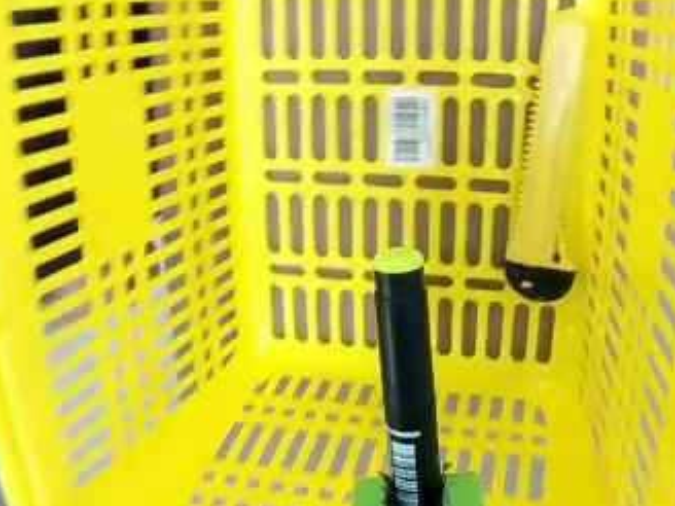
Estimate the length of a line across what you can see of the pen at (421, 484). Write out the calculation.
Real span ~ 1.0 cm
Opposite edges: (390, 487), (443, 483)
Span in the image = sqrt((443 - 390)**2 + (487 - 483)**2) = 53 px
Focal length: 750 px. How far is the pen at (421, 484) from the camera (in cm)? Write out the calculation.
Distance = focal length * real span / span in the image = 750 * 1.0 / 53 = 14.2 cm
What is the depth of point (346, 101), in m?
0.377
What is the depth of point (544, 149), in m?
0.344
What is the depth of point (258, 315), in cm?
42.9
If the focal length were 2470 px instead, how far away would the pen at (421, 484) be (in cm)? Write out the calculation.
Distance = focal length * real span / span in the image = 2470 * 1.0 / 53 = 46.6 cm
